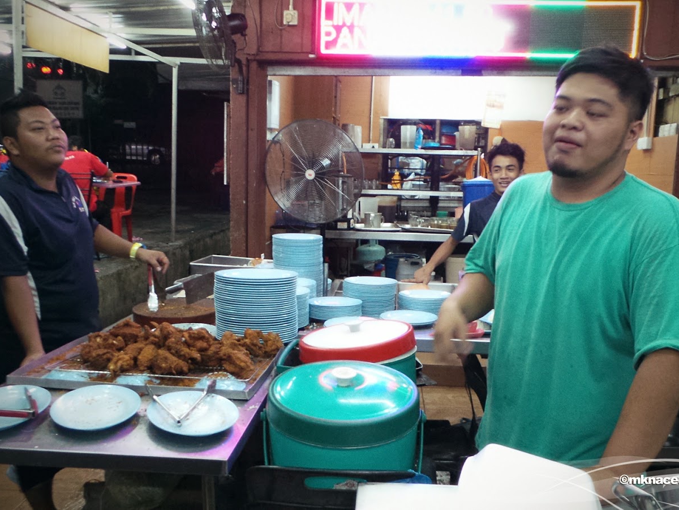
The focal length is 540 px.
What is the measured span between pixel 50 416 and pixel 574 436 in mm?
1590

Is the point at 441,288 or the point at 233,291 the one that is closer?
the point at 233,291

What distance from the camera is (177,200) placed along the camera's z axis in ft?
62.8

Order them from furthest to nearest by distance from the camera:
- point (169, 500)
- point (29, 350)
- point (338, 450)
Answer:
1. point (29, 350)
2. point (169, 500)
3. point (338, 450)

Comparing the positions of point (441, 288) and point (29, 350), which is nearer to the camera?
point (29, 350)

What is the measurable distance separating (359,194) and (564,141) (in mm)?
3263

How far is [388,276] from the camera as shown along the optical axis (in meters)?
6.19

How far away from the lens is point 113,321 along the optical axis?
22.1 feet

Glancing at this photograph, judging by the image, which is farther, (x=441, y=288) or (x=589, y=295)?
(x=441, y=288)

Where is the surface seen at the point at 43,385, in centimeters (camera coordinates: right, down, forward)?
(-106, 47, 196)

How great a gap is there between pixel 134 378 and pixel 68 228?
41.9 inches

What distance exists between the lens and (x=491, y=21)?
4.35 meters

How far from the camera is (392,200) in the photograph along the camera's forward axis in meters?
6.99

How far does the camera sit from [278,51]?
4.72m

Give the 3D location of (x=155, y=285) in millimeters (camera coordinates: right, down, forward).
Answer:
(-2605, 430, 7711)

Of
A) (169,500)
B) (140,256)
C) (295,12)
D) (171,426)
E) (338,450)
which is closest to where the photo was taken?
(338,450)

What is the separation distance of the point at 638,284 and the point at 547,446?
51 centimetres

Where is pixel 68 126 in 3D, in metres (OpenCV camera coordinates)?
(-8.77, -4.15, 17.62)

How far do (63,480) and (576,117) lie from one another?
366cm

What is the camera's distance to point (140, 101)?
22.0 metres

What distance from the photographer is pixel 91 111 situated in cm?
1973

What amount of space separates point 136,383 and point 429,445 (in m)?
1.83

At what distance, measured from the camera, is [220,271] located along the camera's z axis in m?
2.41
